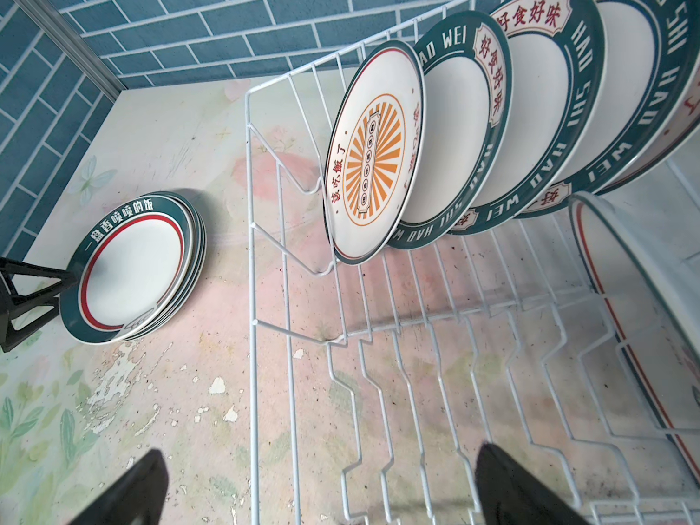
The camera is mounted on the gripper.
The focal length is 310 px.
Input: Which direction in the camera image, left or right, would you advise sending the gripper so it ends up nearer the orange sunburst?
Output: right
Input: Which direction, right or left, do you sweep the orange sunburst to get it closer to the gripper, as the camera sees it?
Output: left
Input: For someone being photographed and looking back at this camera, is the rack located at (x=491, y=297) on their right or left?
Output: left
